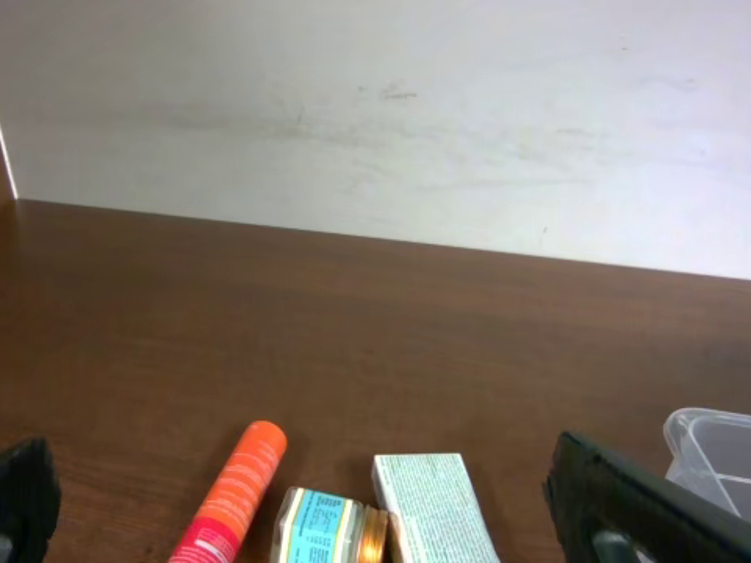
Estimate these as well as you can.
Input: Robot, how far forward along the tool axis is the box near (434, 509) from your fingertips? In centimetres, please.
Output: Around 11.2 centimeters forward.
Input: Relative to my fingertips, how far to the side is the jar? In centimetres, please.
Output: Should be 0.9 centimeters right.
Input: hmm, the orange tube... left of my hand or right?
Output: Left, as far as I can tell.
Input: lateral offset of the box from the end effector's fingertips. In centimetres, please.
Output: I'd say 6.5 centimeters right.
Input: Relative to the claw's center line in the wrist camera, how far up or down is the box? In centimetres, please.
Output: Go 14.7 centimeters down.
